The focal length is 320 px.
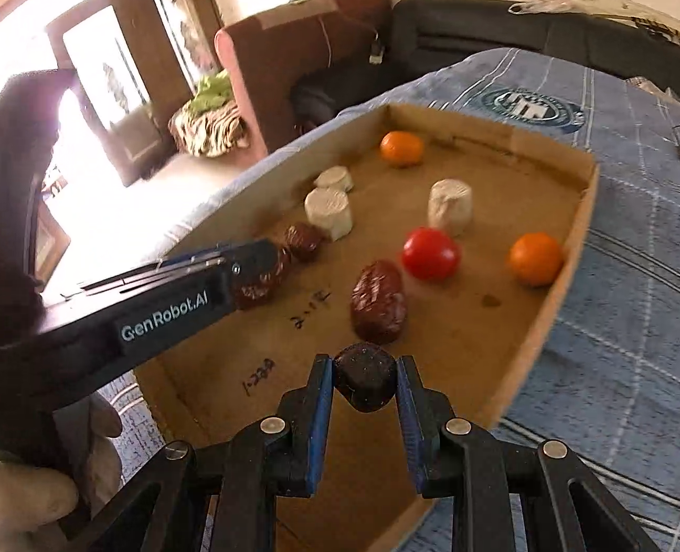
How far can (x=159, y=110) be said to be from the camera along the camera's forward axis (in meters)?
2.422

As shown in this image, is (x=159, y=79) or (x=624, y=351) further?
(x=159, y=79)

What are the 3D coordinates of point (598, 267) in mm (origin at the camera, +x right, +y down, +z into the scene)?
(167, -7, 159)

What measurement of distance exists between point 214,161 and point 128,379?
7.585 feet

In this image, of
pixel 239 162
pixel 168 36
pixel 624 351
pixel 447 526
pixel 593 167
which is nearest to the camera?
pixel 447 526

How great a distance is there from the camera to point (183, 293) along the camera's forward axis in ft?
0.273

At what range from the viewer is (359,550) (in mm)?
98

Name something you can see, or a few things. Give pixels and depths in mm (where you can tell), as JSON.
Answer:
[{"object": "blue plaid tablecloth", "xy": [654, 317]}, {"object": "dark round fruit", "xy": [367, 383], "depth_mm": 109}]

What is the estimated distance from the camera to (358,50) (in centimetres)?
135.2

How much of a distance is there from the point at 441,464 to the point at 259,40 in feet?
4.976

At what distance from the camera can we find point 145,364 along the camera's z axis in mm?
153

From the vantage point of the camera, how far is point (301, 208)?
0.247m

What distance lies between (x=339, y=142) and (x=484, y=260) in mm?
162

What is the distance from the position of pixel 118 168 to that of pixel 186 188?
1.137 metres

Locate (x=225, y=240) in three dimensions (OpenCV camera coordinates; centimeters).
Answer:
(-8.3, -2.5, 22.3)

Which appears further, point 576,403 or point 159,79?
point 159,79

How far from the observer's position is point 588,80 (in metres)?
0.353

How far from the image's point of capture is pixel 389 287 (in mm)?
151
